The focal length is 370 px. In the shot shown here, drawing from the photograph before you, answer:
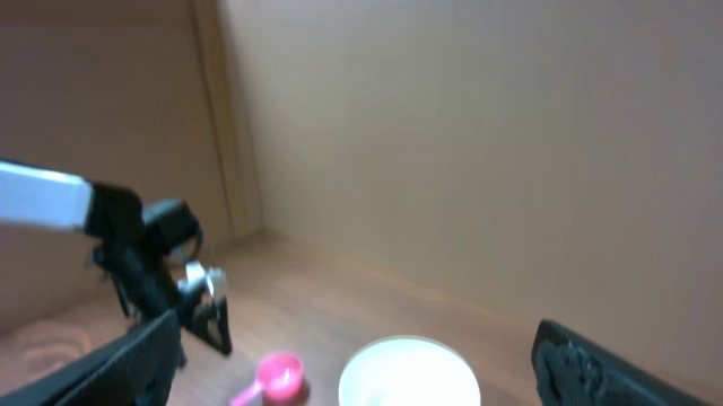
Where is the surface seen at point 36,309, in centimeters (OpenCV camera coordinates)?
(-70.4, 23.5, 79.5)

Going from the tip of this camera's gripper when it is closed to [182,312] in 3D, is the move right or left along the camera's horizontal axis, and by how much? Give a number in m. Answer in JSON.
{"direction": "left", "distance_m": 0.219}

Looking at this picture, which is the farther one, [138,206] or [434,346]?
[434,346]

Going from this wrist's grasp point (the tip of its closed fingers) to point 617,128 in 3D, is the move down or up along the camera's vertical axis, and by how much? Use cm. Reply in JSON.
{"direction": "up", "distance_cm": 13.9}

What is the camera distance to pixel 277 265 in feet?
3.168

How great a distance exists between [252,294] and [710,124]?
84.2 cm

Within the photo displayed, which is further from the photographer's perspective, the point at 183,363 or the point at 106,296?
the point at 106,296

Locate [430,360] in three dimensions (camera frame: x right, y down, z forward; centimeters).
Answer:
(10.1, 21.7, 50.1)

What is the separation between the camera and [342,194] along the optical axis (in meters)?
0.907

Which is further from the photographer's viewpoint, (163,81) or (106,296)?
(163,81)

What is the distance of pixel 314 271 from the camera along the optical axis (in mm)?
930

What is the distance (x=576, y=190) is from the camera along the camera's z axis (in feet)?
1.849

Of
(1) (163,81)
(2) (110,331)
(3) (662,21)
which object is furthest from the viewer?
(1) (163,81)

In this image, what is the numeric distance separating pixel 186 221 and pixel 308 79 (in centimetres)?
48.5

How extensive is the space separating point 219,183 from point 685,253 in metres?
1.029

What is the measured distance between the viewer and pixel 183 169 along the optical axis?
982 mm

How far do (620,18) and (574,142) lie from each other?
16.8 cm

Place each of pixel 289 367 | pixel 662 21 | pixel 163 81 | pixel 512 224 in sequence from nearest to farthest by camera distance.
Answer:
pixel 662 21, pixel 289 367, pixel 512 224, pixel 163 81

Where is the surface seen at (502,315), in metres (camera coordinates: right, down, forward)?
(0.284, 0.222, 0.716)

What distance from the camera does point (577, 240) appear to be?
58.4 centimetres

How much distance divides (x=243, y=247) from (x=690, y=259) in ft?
3.237

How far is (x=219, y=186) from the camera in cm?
106.4

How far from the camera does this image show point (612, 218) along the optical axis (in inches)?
21.39

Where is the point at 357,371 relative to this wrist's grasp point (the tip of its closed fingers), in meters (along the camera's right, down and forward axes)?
(0.000, 0.193, 0.396)

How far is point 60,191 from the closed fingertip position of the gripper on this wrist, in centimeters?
42.0

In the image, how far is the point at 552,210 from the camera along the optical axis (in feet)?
1.958

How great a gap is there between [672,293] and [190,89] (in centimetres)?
109.3
